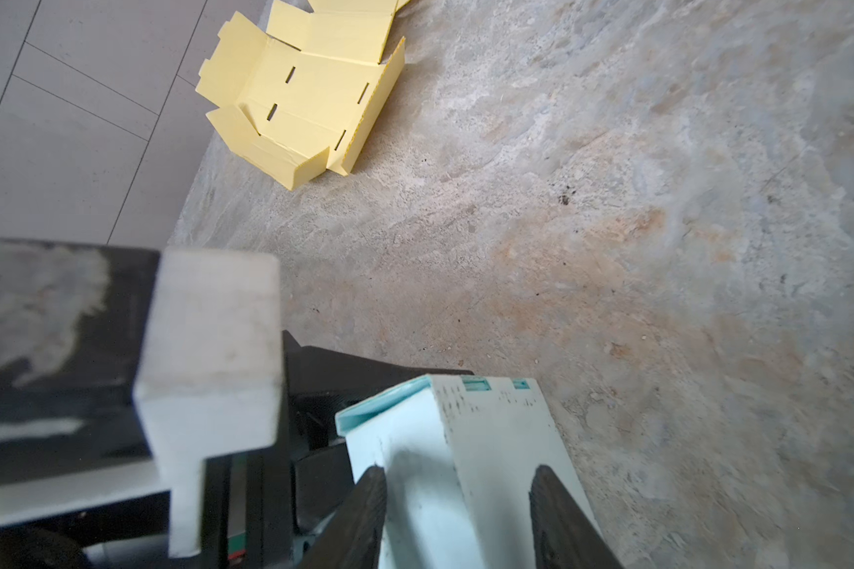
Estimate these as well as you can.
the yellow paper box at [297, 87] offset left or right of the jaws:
left: 16.9 cm
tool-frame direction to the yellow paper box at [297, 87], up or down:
up
